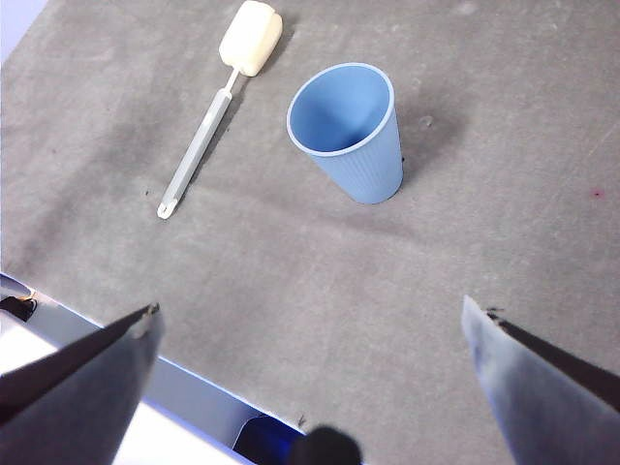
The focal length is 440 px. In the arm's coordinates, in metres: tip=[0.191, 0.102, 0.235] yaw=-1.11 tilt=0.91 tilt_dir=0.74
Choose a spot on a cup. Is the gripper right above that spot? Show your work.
Cup: pixel (349, 132)
Going straight down, the gripper lands at: (414, 405)
Offset right in the image ~ -0.032 m
Offset up in the image ~ 0.229 m
Image right, in the arm's axes = (cos(yaw), sin(yaw)) = (cos(-1.11), sin(-1.11)) = (0.445, -0.896)
Image up, in the arm's axes = (-sin(yaw), cos(yaw)) = (0.896, 0.445)
Move = offset right * image right + offset up * image up = -0.032 * (0.445, -0.896) + 0.229 * (0.896, 0.445) = (0.191, 0.131) m
New position = tip + move = (0.191, 0.102) + (0.191, 0.131) = (0.382, 0.233) m
Distance to move = sqrt(0.191**2 + 0.131**2) = 0.232 m
Lined up (within 0.02 m)? 0.232 >= 0.02, so no
